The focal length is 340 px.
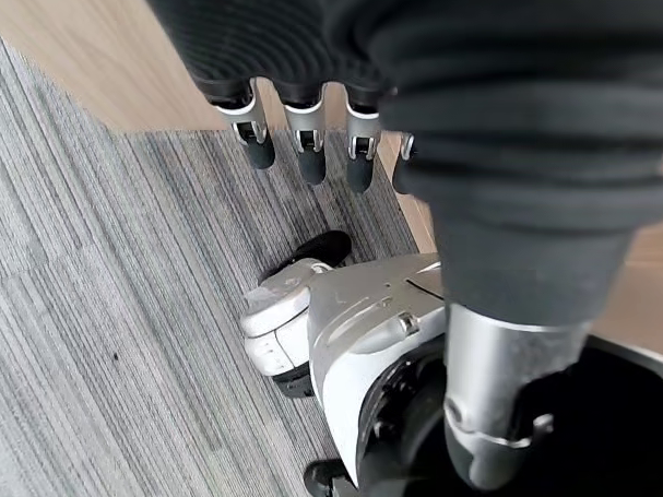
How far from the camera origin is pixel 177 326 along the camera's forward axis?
58.5 cm

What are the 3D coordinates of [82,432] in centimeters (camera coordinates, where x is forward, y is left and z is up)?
(55.1, 41.3, -30.5)

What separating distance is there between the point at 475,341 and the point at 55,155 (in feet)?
2.373

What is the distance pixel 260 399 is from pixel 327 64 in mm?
617

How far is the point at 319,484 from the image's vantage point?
0.584 m

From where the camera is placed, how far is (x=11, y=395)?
54.0cm

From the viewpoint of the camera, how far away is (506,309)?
60 millimetres

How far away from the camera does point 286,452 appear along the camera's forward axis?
0.597 metres

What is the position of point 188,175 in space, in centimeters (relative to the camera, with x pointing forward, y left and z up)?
(60.6, 24.8, 12.6)

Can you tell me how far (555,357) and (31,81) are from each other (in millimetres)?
800

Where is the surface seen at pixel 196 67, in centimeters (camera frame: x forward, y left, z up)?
(8.9, 3.4, 4.5)

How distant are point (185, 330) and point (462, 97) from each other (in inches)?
24.54

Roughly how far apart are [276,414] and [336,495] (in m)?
0.187

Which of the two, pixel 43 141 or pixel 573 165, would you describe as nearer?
pixel 573 165

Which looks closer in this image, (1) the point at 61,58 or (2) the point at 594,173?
(2) the point at 594,173

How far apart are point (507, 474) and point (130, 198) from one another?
0.653m

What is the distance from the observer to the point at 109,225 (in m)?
0.581

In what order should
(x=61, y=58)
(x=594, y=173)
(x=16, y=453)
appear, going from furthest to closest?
(x=16, y=453)
(x=61, y=58)
(x=594, y=173)

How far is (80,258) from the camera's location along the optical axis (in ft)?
1.873

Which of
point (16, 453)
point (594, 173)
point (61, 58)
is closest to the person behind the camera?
point (594, 173)

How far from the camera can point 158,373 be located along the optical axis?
0.575 metres

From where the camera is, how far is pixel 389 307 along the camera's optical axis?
143mm

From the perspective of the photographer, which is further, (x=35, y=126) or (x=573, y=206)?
(x=35, y=126)
